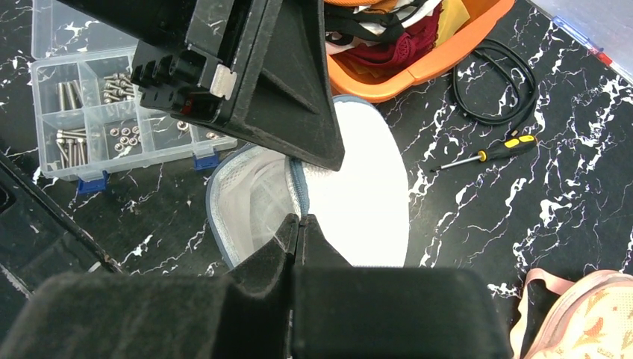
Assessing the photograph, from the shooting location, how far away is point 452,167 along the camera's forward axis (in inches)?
17.20

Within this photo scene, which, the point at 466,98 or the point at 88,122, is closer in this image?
the point at 88,122

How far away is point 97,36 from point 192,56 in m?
0.421

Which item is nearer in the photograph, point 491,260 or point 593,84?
point 491,260

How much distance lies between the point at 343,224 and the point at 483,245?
31.3 centimetres

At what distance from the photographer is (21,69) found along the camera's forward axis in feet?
1.252

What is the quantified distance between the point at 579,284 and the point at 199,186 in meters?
0.469

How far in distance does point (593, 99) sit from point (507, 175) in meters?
0.217

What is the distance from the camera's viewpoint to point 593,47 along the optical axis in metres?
0.532

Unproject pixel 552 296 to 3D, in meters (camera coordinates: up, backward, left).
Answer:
(-0.146, -0.411, -0.303)

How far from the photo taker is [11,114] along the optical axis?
36.8 cm

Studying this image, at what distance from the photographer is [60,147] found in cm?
35.0

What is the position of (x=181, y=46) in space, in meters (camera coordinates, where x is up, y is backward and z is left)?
(0.040, -0.095, 0.040)

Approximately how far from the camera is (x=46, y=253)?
33.9 centimetres

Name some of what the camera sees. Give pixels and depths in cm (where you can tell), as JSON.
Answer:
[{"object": "screwdriver", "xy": [485, 153], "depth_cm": 43.4}, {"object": "black cable", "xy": [493, 82]}, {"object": "bag", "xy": [366, 202], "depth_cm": 19.9}]

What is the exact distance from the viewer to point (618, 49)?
0.522 meters

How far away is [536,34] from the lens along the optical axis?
0.520 meters

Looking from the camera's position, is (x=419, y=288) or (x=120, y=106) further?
(x=120, y=106)
